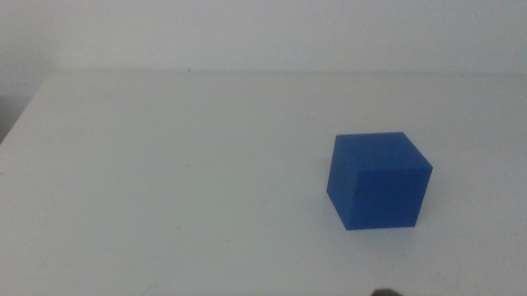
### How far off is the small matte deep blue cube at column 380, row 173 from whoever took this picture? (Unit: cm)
Looks like 33.7 cm.

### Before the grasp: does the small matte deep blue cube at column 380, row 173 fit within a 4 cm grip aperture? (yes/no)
no

